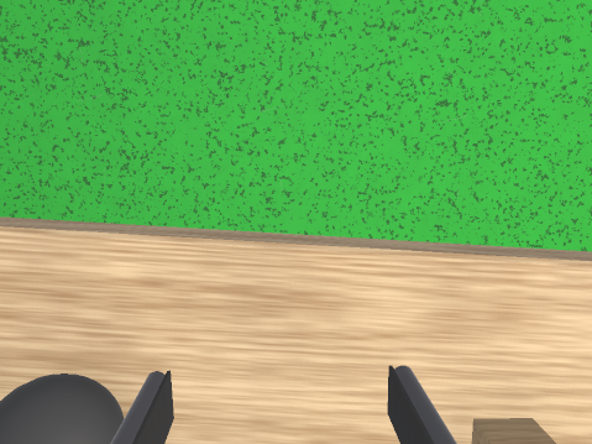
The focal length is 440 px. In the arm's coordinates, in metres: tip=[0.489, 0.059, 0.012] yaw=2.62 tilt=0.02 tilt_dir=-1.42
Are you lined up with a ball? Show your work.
Ball: pixel (50, 424)
Going straight down, the gripper lands at: (280, 308)
Gap right in the picture: about -0.088 m
Gap up in the picture: about -0.029 m
Picture right, in the arm's axes = (cos(yaw), sin(yaw)) = (cos(2.62), sin(2.62)) = (-0.867, 0.498)
Picture up, in the arm's axes = (-sin(yaw), cos(yaw)) = (-0.498, -0.867)
Move = gap right * picture right + gap up * picture up = -0.088 * (-0.867, 0.498) + (-0.029) * (-0.498, -0.867) = (0.091, -0.019) m
Target = tip + move = (0.489, 0.059) + (0.091, -0.019) = (0.580, 0.040) m
Length of the move = sqrt(0.091^2 + (-0.019)^2) = 0.093 m
Lined up (within 0.02 m)? 0.093 >= 0.02, so no
